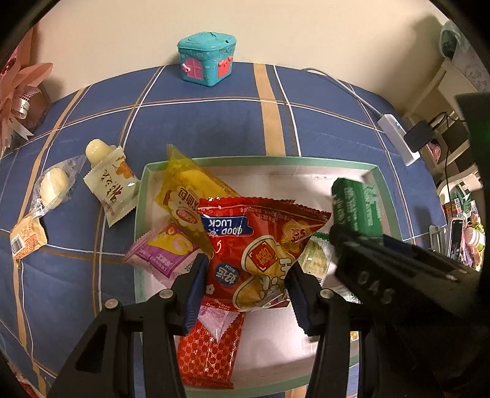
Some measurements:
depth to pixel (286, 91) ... 28 cm
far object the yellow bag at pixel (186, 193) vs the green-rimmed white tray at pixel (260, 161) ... The green-rimmed white tray
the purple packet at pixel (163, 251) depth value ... 13 cm
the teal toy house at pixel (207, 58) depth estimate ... 21 cm
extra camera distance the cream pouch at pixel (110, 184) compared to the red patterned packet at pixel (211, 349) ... 4 cm
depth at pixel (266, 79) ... 29 cm
